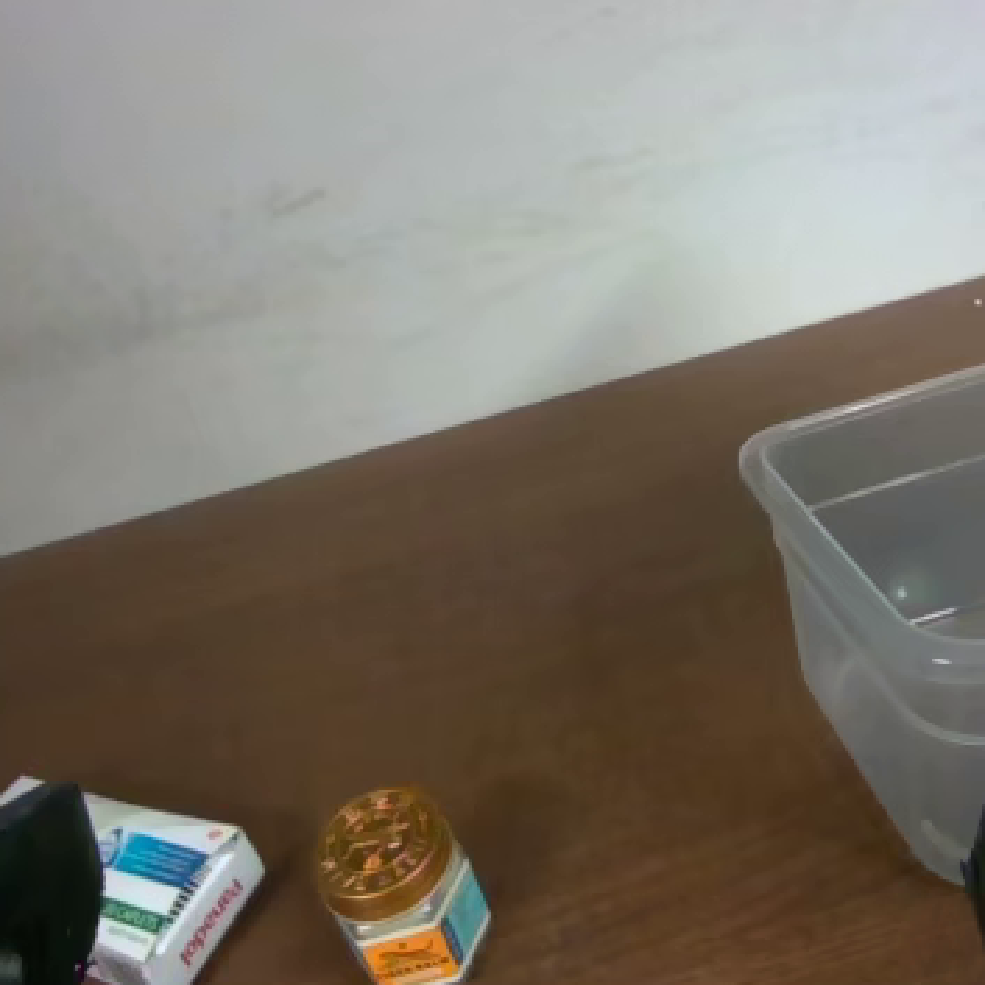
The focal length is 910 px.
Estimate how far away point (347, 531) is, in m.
0.54
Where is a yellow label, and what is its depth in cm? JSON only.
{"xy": [414, 961], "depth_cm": 26.3}
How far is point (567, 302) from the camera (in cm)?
60.7
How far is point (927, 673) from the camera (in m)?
0.21
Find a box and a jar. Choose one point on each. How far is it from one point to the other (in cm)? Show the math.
Box: pixel (179, 860), depth ≈ 30.2 cm
Jar: pixel (394, 869), depth ≈ 25.4 cm
Gap across the image ≈ 8.2 cm
Depth gap = 30.2 − 25.4 = 4.8 cm
Distance = √(gap across the image² + depth gap²) = √(8.2² + 4.8²) = 9.5 cm
